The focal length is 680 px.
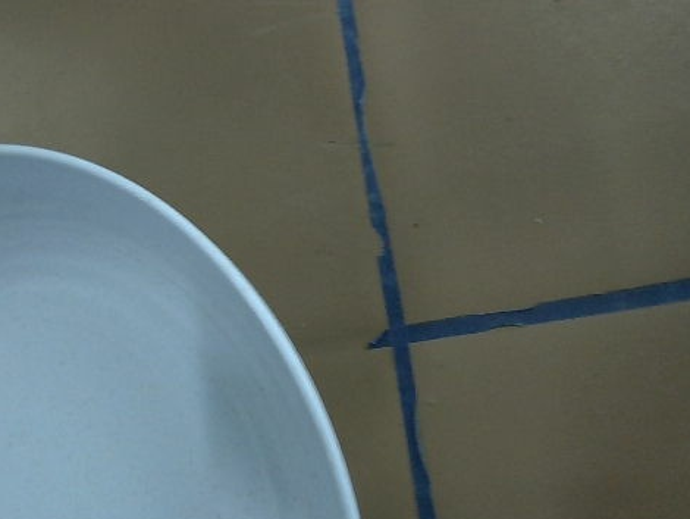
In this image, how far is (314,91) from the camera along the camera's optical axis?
0.411 m

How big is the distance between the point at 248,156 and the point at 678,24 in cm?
24.5

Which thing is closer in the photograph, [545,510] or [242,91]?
[545,510]

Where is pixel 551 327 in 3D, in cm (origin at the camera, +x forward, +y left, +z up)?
(34.4, -10.2, -3.3)

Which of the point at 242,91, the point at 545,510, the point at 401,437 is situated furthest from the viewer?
the point at 242,91

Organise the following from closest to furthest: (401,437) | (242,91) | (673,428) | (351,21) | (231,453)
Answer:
1. (231,453)
2. (673,428)
3. (401,437)
4. (351,21)
5. (242,91)

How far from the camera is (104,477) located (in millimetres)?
180

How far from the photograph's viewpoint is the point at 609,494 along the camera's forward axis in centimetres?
32.5

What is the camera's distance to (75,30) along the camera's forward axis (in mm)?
505

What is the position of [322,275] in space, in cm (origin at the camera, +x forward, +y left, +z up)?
(39.9, 1.4, -0.9)

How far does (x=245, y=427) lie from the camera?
0.167 metres

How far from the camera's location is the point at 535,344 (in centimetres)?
34.6

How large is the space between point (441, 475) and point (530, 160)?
0.170 metres

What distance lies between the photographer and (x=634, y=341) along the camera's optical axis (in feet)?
1.076

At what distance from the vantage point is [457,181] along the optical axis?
0.369 metres

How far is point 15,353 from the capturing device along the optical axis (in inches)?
7.38

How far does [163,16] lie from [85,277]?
0.343 metres

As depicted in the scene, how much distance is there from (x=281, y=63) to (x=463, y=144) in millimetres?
132

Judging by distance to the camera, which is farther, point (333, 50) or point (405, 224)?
point (333, 50)

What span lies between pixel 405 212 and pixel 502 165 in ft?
0.188

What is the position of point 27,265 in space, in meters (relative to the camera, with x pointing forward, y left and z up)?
(0.184, 0.088, -0.002)

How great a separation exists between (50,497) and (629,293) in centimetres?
26.5

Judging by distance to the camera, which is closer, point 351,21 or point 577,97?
point 577,97
